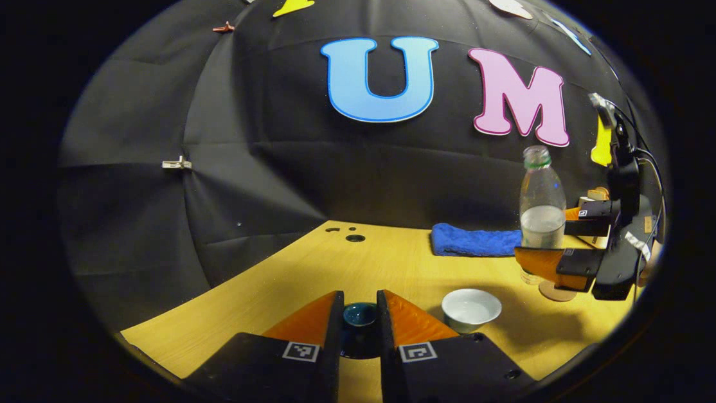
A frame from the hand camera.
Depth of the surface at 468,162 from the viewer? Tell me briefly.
The depth at the surface at 468,162 is 494 millimetres.

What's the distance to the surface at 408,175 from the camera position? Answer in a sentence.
The distance between the lens and the surface at 408,175 is 561 millimetres.

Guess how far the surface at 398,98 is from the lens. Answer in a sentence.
The estimated depth of the surface at 398,98 from the camera is 471 millimetres.

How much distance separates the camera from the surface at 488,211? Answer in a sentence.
In camera coordinates, the surface at 488,211 has a depth of 532 millimetres.

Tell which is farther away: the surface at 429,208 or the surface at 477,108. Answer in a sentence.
In this photo, of the surface at 429,208 and the surface at 477,108, the more distant one is the surface at 429,208.

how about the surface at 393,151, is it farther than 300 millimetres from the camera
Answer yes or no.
Yes.

